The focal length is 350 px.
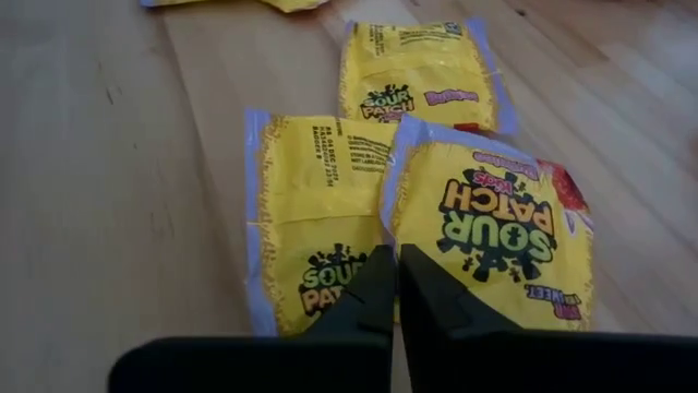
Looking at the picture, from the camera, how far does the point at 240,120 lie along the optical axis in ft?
0.492

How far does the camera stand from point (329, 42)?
0.611ft

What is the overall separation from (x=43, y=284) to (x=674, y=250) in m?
0.220

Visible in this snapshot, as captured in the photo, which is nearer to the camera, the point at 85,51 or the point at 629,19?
the point at 85,51

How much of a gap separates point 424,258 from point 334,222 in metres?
0.033

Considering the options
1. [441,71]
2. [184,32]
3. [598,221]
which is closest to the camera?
[598,221]

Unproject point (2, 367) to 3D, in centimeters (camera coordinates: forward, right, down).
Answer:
(9.4, -9.3, 4.5)

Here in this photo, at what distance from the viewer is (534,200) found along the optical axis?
0.384ft

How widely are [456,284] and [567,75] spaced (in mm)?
170

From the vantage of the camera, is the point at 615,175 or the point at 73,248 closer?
the point at 73,248

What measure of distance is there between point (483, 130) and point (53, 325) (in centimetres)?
16.8

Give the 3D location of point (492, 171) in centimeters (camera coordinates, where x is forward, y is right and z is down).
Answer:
(11.9, 4.7, -0.9)

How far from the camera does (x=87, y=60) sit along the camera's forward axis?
162 mm

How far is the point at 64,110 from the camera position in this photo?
0.474ft

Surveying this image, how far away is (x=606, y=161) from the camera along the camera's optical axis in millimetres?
157

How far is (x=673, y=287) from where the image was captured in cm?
12.6

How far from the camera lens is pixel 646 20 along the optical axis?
0.762ft

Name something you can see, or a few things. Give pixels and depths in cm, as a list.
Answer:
- yellow packets (486, 236): 10.9 cm
